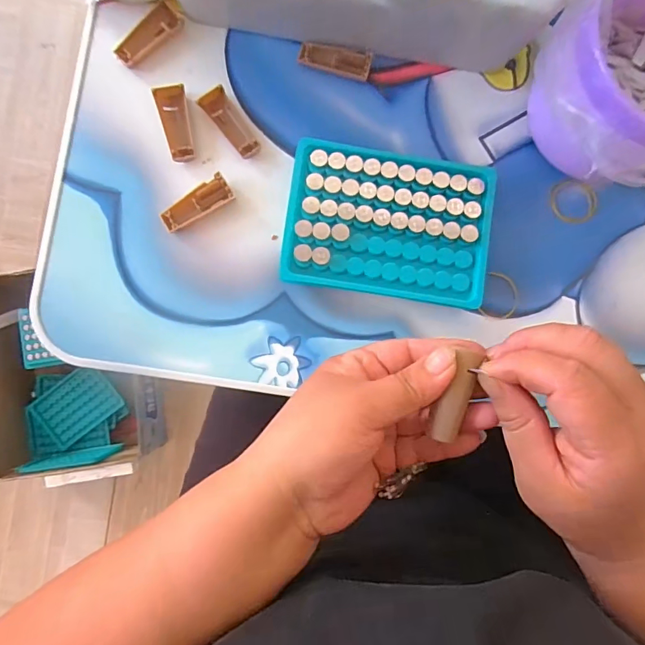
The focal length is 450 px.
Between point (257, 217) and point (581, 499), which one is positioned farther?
point (257, 217)

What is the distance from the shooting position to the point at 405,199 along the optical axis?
0.289 meters

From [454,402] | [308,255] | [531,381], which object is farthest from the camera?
[308,255]

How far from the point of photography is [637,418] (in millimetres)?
187

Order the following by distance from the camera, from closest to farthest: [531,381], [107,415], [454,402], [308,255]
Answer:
[531,381] → [454,402] → [308,255] → [107,415]

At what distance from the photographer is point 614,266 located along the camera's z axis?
312 mm

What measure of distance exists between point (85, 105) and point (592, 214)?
0.360 metres

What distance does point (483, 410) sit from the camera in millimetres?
231

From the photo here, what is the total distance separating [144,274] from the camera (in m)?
0.300

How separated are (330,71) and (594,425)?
0.275 metres

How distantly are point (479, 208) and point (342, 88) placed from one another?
5.09 inches

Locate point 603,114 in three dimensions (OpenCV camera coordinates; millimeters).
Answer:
(149, -110, 237)

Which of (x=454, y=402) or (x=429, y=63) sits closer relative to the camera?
(x=454, y=402)

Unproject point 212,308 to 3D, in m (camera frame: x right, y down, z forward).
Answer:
(-0.074, -0.009, 0.300)

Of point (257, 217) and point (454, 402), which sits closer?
point (454, 402)

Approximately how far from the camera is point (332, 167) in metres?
0.289

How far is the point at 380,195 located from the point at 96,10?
0.783ft

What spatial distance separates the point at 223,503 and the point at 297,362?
11.1 cm

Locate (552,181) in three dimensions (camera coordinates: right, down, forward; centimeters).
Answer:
(16.1, -9.9, 31.3)

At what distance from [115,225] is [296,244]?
0.125 metres

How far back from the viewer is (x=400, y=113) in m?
0.316

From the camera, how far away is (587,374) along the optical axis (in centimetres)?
19.1

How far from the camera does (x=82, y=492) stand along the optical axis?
0.797 m
